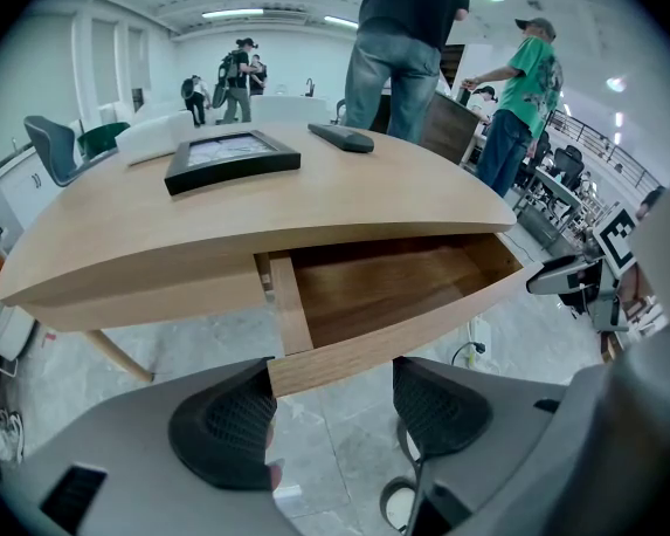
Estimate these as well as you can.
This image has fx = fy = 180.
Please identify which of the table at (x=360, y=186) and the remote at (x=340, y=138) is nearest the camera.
the table
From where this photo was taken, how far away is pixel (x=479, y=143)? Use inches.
84.2 in
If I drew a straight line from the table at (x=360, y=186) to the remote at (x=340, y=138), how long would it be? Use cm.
13.1 cm
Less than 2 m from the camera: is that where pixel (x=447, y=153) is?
yes
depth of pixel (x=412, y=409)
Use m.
0.066 m
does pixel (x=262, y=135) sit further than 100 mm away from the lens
yes
